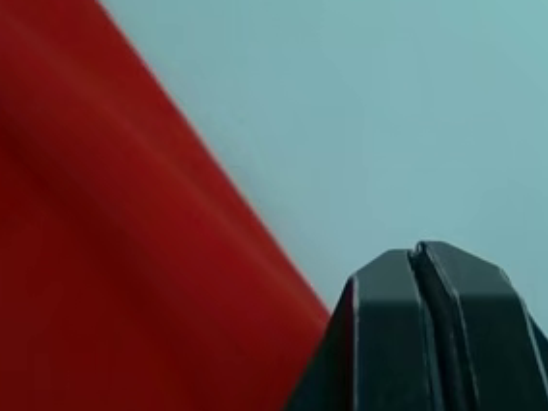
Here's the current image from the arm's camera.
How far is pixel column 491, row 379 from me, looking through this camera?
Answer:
The distance between the lens and pixel column 491, row 379 is 6.3 centimetres.
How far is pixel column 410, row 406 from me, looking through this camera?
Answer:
The distance between the lens and pixel column 410, row 406 is 6.2 centimetres.
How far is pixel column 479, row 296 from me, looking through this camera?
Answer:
The distance between the lens and pixel column 479, row 296 is 7.1 centimetres.
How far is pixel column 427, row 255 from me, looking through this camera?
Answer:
The distance between the lens and pixel column 427, row 255 is 8.4 centimetres.
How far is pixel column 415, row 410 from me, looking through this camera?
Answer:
The distance between the lens and pixel column 415, row 410 is 6.2 centimetres.
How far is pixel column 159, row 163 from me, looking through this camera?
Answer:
The distance between the lens and pixel column 159, row 163 is 13.4 centimetres.
